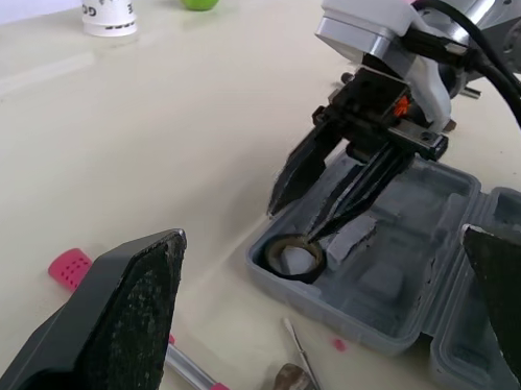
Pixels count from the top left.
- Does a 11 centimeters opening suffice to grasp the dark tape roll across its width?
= yes
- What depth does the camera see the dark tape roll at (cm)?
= 28.9
